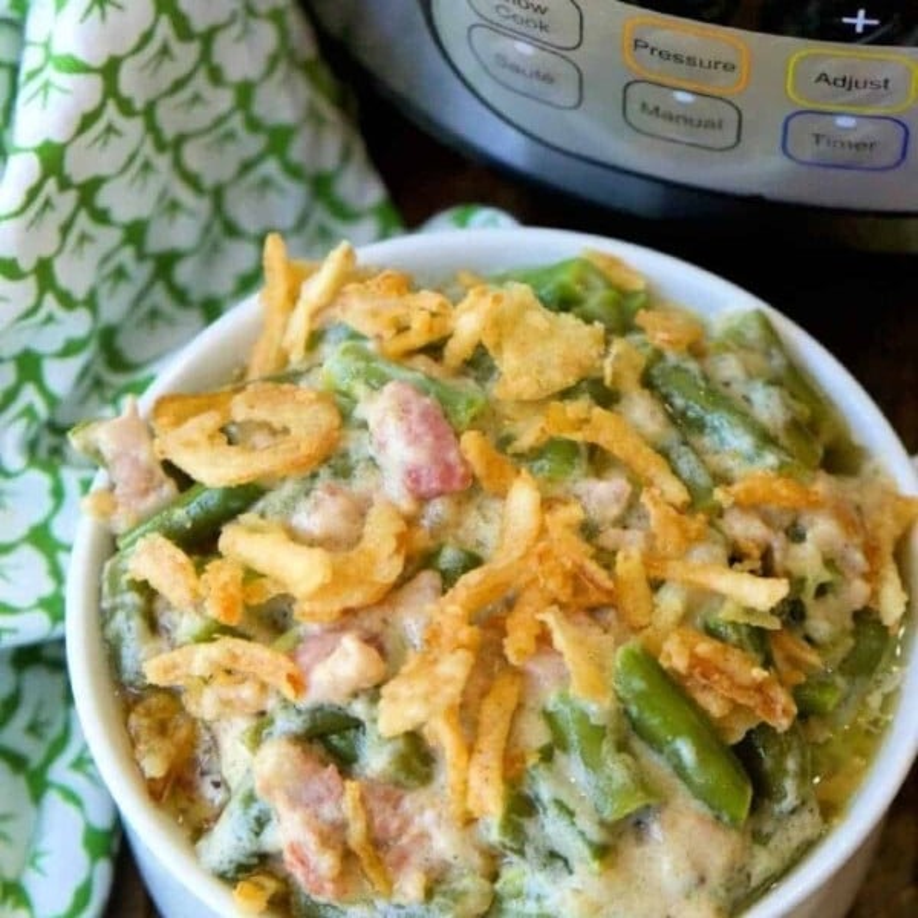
Need depth of the control button located at (686, 55) from the camera. Roughly is fine.
48 cm
Planning a pinch grasp on the green bean located at (681, 735): how wide is it? Roughly is fine.
1 cm
For this image, determine the depth of the green bean located at (681, 735). Roughly is fine.
43 cm
So how long's the green bean located at (681, 735)? Roughly is fine.
3 cm
